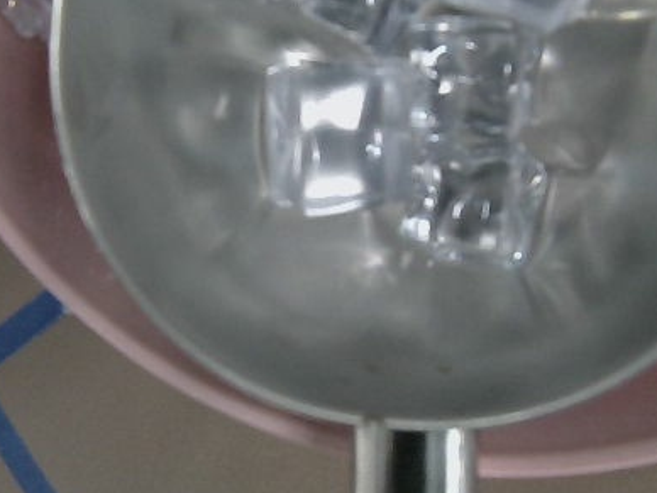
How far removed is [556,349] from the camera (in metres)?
0.126

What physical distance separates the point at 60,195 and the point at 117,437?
105 mm

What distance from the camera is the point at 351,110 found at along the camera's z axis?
0.456ft

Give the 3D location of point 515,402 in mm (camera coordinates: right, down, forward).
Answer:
(29, 24, 119)

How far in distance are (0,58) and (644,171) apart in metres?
0.129

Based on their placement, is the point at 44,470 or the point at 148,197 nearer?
the point at 148,197

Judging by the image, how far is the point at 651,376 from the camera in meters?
0.150

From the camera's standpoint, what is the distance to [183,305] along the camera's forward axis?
0.436ft

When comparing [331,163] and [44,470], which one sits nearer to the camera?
[331,163]

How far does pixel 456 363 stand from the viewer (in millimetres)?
125

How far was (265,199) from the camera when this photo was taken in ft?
0.461

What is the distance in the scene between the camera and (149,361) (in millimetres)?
157

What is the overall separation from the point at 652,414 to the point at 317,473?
0.353 ft

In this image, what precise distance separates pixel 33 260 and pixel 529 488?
0.460 ft

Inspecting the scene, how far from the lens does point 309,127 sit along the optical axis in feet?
0.456

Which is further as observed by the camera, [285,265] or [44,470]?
[44,470]

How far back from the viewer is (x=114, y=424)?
23.9 centimetres

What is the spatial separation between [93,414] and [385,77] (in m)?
0.153

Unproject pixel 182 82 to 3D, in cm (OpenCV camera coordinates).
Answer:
(-2.6, -3.0, 14.2)

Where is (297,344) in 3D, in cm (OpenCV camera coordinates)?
(-0.5, 1.6, 13.0)

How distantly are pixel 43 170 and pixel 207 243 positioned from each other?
4.7 centimetres
